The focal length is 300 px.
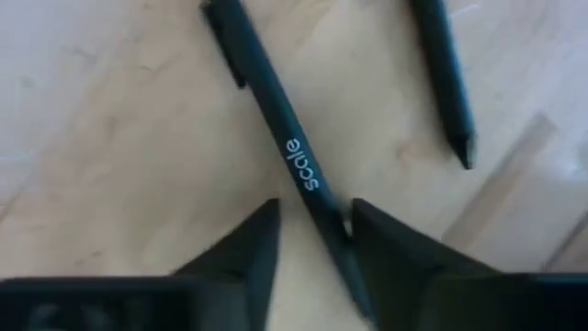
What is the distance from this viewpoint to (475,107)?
0.090m

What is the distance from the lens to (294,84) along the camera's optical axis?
0.085 m

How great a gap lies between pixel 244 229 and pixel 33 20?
7.6 cm

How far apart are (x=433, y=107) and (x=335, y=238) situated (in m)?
0.049

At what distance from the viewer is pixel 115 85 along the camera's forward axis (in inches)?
3.14

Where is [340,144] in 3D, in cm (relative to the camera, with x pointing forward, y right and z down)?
(8.8, 1.4, -0.6)

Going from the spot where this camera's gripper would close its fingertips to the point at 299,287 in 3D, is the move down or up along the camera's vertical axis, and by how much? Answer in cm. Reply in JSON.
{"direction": "down", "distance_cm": 1.9}

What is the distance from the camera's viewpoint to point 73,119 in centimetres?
8.0

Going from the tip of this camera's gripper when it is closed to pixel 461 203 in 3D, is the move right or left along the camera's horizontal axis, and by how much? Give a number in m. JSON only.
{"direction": "right", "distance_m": 0.043}

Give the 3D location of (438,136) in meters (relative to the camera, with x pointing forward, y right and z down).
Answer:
(0.090, 0.044, -0.009)

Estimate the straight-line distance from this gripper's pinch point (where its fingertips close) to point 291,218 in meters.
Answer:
0.022

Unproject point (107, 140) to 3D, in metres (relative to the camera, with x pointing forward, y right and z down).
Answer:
(0.081, -0.051, -0.007)

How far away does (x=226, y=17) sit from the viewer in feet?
0.253

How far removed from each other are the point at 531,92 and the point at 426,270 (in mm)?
70

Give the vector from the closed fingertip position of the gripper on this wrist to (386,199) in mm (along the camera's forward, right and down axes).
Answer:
(-17, 18, -8)

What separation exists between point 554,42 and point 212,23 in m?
0.100

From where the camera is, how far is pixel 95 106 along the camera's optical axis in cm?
8.0

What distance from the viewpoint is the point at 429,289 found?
5.9 centimetres

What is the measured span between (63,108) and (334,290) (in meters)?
0.094

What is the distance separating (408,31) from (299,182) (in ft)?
0.174

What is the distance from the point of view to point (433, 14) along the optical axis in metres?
0.083

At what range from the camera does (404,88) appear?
8.7 cm
